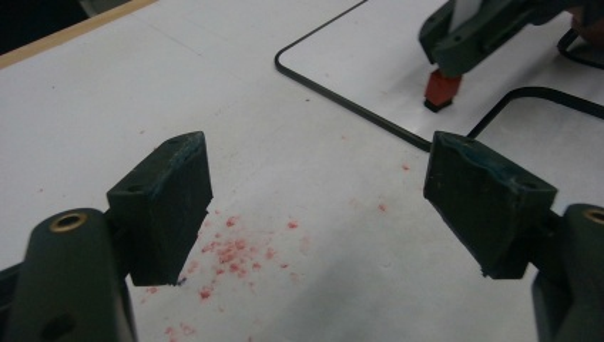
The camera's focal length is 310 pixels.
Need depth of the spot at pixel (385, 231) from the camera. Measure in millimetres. 147
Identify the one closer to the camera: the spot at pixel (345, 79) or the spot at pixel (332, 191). spot at pixel (332, 191)
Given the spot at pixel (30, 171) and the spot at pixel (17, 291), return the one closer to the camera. spot at pixel (17, 291)
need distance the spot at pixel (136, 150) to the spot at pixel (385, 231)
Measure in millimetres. 165
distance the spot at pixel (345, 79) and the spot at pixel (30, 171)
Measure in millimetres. 220
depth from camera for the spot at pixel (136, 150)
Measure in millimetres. 203
